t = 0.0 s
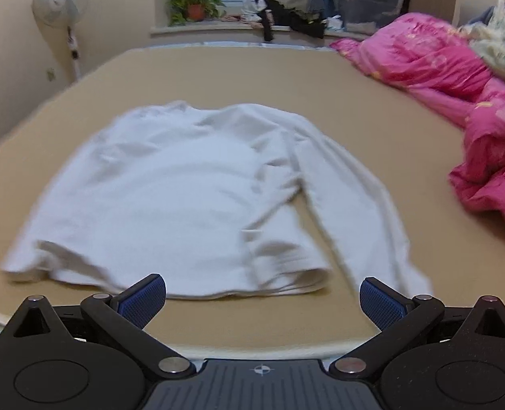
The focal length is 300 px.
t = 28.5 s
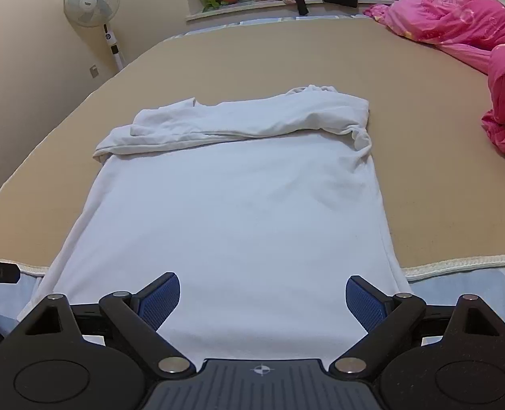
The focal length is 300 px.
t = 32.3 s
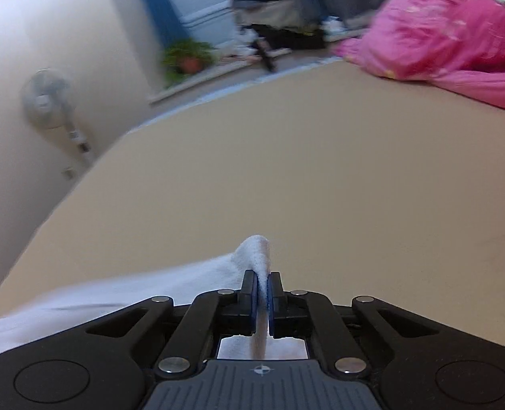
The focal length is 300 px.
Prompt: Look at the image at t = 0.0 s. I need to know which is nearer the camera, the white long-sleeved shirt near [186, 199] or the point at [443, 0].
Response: the white long-sleeved shirt near [186, 199]

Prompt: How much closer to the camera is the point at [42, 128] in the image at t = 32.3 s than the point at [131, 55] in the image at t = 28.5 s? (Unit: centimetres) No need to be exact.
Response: 32 cm

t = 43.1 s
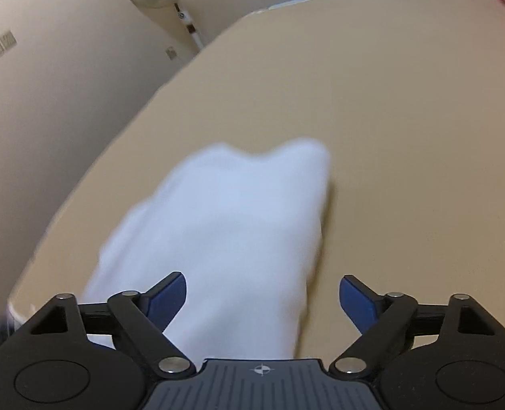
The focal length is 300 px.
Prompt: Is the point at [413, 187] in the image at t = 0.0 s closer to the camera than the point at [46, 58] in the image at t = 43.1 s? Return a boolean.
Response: true

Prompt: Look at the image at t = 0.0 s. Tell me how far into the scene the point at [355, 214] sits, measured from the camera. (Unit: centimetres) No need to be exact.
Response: 41 cm

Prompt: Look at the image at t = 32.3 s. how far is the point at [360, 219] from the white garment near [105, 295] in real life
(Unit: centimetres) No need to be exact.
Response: 38 cm

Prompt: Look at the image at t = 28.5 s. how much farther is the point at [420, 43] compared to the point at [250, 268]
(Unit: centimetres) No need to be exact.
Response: 59 cm

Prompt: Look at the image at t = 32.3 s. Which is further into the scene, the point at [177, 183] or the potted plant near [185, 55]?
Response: the potted plant near [185, 55]

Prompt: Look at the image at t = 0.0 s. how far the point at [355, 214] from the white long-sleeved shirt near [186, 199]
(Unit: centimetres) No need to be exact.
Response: 24 cm

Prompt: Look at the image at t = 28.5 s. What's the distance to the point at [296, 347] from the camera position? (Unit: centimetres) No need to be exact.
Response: 24 cm

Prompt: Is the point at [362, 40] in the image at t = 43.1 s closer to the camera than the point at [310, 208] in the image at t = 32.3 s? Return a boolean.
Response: false

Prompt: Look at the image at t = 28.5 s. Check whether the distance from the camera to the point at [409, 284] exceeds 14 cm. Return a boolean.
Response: true

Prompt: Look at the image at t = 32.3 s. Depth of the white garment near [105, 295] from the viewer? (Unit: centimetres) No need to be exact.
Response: 40 cm

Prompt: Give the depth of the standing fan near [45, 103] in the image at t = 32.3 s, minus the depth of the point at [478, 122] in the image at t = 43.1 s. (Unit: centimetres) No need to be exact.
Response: 114 cm

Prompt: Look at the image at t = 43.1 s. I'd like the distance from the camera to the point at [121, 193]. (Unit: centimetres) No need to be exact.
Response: 52 cm

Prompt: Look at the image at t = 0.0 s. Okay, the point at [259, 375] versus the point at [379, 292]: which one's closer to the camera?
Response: the point at [259, 375]

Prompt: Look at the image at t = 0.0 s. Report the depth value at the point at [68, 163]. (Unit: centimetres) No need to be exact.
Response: 50 cm

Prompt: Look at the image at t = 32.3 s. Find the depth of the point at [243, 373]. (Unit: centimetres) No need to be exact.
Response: 6 cm

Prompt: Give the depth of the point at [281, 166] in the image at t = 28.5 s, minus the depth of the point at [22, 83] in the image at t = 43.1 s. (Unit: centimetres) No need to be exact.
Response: -65 cm

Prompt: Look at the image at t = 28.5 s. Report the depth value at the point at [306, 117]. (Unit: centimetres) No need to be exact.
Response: 45 cm

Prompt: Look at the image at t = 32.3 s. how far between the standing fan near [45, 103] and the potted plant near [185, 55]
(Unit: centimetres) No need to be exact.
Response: 103 cm

